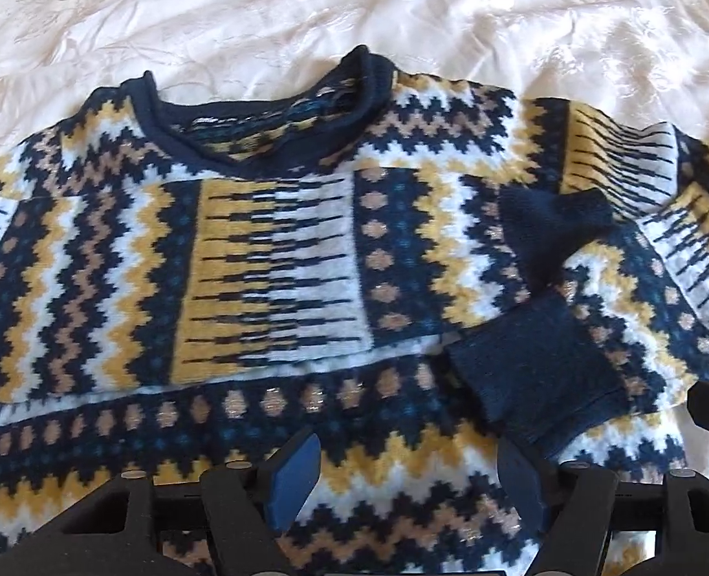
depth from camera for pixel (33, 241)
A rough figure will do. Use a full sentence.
The camera's distance to pixel (33, 241) comes out to 249 mm.
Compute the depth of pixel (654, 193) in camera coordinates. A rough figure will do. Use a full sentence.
From where the picture was taken, pixel (654, 193) is about 275 mm away.
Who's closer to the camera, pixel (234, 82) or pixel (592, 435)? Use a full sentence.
In this photo, of pixel (234, 82) and pixel (592, 435), the one closer to the camera is pixel (592, 435).
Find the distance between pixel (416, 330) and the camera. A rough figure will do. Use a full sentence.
In this image, the depth of pixel (416, 330) is roughly 219 mm.
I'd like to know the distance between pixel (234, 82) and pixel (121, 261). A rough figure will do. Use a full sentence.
Pixel (234, 82) and pixel (121, 261) sit about 162 mm from each other.
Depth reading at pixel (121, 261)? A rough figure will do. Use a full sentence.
Relative to the camera, pixel (121, 261) sits at a depth of 244 mm.
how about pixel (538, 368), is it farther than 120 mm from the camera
yes
